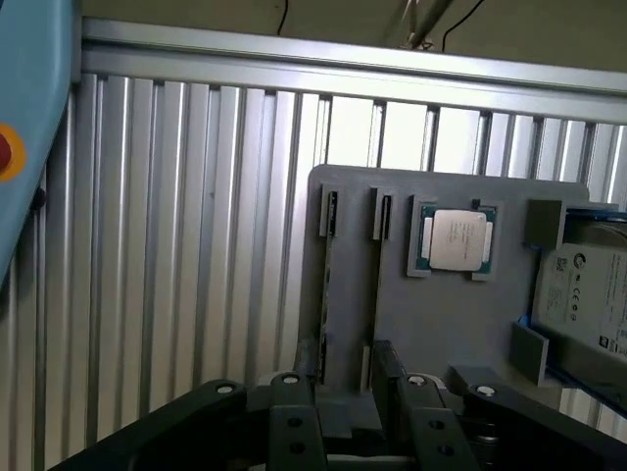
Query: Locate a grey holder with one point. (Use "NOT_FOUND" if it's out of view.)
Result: x=441, y=334
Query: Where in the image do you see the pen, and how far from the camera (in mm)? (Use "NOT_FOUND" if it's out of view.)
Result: NOT_FOUND
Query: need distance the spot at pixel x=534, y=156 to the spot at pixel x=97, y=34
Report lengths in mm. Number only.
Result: 329
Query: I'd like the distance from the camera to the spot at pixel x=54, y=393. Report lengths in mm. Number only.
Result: 294
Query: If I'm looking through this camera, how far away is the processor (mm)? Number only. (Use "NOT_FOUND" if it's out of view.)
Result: 270
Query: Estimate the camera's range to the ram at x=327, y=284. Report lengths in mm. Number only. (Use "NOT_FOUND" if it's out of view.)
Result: 276
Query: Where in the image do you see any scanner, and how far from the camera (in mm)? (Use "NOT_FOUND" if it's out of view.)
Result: NOT_FOUND
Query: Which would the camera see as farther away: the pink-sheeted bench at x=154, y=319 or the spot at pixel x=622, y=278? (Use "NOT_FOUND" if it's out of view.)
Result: NOT_FOUND
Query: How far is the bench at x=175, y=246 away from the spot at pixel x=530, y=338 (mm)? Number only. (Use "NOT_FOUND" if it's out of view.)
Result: 264
